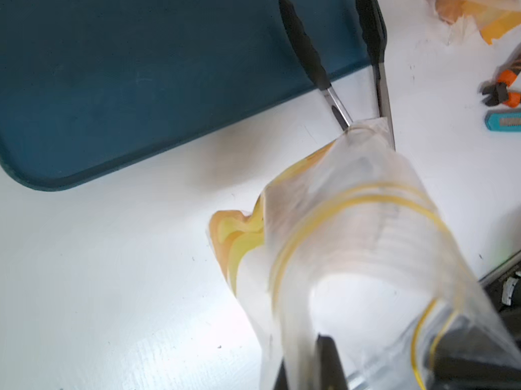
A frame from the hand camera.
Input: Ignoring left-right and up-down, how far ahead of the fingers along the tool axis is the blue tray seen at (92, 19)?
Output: Looks like 23.7 centimeters.
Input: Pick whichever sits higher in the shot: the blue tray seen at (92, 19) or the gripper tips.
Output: In the shot, the blue tray seen at (92, 19) appears higher than the gripper tips.
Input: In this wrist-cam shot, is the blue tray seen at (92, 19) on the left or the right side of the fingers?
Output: I'm going with left.
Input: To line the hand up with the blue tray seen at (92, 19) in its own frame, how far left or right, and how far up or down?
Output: The gripper should go 18.1 centimeters to the left and 6.1 centimeters up.
